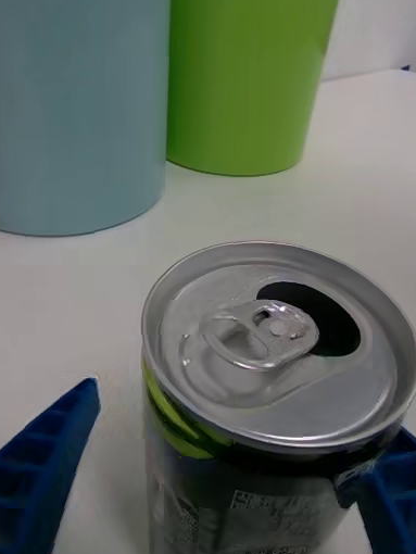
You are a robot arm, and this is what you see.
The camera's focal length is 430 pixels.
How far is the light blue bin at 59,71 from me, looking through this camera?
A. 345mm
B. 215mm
B
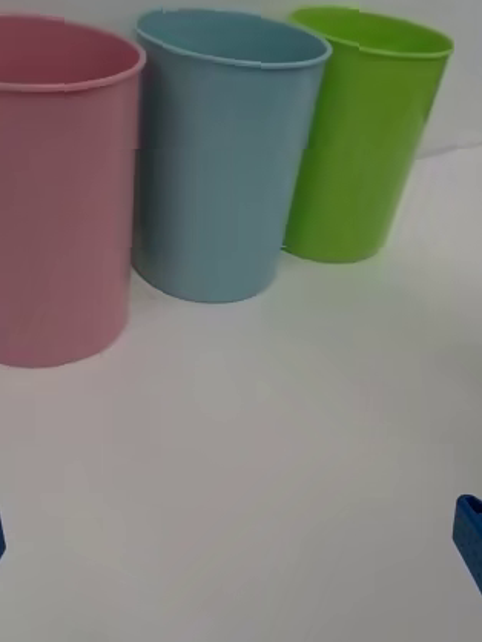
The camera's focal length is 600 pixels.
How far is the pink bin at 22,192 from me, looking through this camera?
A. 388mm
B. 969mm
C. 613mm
A
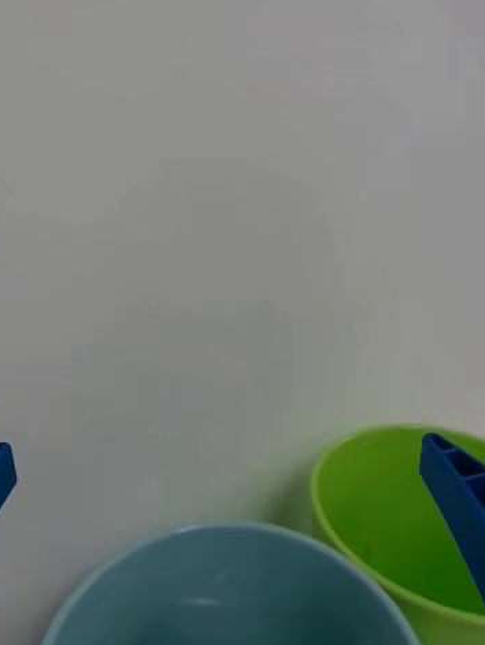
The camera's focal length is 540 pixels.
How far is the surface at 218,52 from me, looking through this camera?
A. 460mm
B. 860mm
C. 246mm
C
